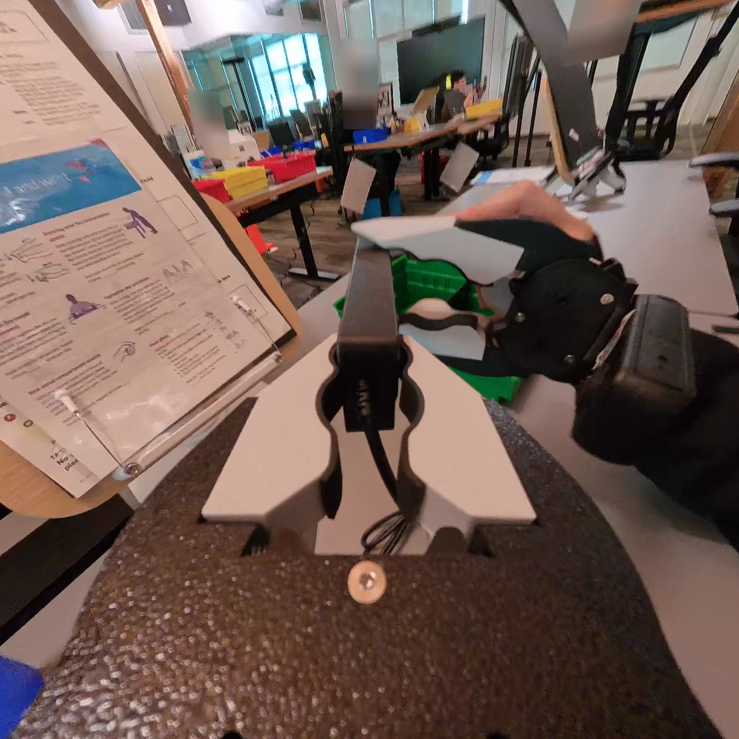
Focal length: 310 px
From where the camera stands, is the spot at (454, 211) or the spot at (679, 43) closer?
spot at (454, 211)
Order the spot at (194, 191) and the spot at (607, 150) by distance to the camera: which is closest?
spot at (194, 191)
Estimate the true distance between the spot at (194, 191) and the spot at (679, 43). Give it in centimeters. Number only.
799.6
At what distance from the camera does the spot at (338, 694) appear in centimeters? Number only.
3.9
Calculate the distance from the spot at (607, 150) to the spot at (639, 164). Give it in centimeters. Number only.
48.5
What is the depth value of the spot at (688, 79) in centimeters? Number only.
199.2
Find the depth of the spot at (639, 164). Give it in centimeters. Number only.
127.3
